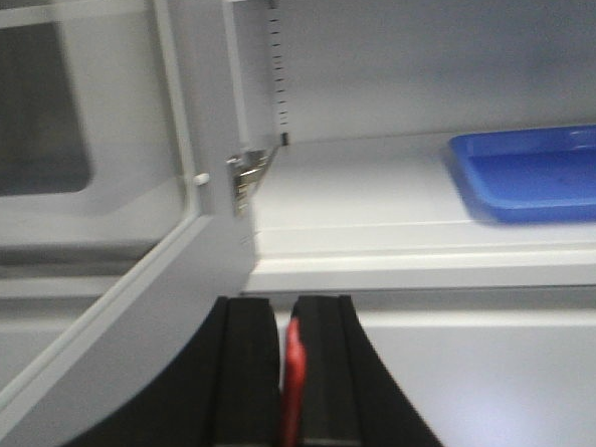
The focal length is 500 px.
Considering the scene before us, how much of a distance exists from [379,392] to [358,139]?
2.811 ft

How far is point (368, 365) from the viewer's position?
89 mm

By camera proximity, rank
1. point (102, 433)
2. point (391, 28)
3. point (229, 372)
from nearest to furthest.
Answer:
point (102, 433) → point (229, 372) → point (391, 28)

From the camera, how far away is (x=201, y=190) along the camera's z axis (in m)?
0.416

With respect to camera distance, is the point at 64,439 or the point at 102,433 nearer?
the point at 102,433

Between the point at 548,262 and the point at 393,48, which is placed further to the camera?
the point at 393,48

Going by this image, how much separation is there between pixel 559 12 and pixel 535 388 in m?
0.590

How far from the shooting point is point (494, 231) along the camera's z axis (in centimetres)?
54.2

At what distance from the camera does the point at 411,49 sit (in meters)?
0.839

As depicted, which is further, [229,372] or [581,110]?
[581,110]

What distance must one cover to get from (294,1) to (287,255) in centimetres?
49.0

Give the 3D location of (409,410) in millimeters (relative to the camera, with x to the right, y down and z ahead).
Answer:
(17, 29, 78)

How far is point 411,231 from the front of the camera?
1.850 ft

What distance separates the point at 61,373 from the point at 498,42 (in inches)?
32.50

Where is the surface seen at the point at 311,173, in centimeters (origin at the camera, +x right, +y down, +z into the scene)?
(2.1, -7.9, 77.8)

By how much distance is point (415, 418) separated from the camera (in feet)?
0.249

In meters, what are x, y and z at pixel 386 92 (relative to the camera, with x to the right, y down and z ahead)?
(0.157, -0.232, 0.876)

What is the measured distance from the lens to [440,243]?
53.4cm

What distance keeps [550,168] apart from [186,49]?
1.743 ft

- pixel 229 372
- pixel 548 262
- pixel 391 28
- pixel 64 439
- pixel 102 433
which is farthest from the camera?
pixel 391 28

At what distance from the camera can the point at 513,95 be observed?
33.48 inches

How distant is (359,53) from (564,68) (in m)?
0.334

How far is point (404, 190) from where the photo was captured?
2.218 ft
